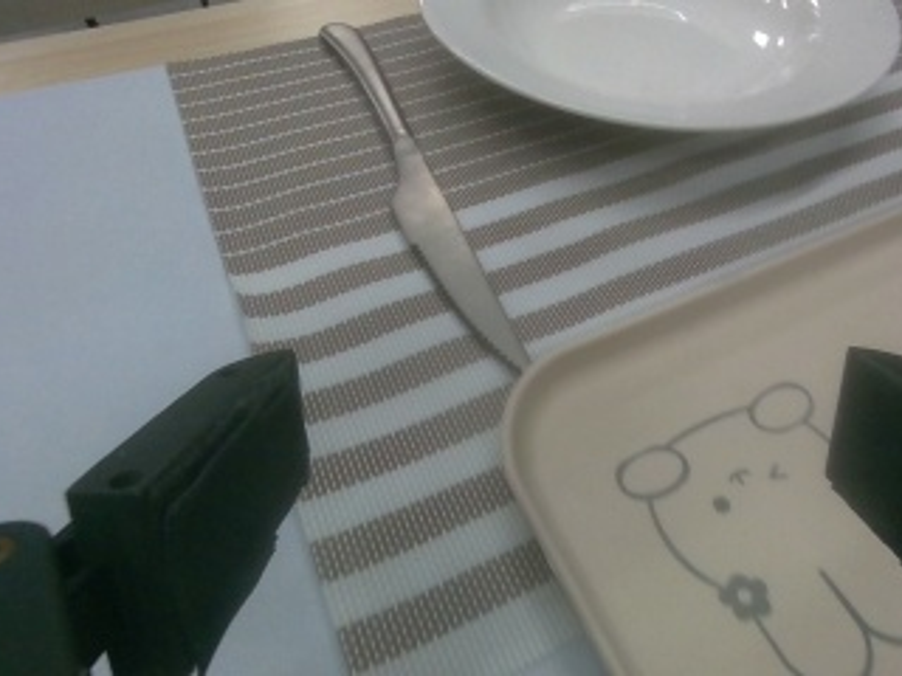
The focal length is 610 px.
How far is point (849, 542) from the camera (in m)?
0.161
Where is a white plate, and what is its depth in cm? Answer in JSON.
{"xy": [666, 63], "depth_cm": 28.8}
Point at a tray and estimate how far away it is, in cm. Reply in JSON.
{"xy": [728, 576], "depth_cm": 15.5}
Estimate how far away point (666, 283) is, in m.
0.214
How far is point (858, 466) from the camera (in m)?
0.087
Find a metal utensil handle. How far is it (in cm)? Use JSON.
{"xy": [339, 35], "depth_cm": 30.1}
